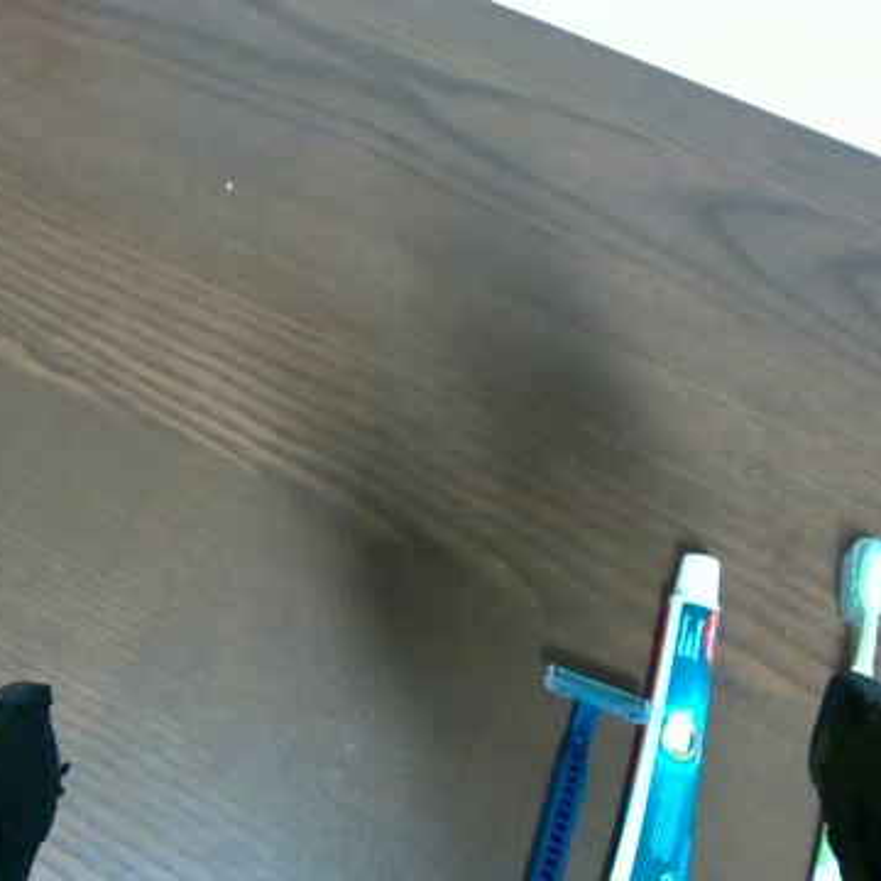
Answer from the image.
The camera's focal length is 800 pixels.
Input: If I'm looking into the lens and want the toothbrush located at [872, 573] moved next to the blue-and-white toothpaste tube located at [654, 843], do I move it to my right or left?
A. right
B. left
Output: A
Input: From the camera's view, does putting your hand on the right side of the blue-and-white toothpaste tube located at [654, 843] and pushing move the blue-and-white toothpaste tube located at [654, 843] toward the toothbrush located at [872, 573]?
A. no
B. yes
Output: A
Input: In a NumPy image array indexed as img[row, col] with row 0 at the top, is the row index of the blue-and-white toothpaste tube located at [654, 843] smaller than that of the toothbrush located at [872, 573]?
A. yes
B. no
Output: B
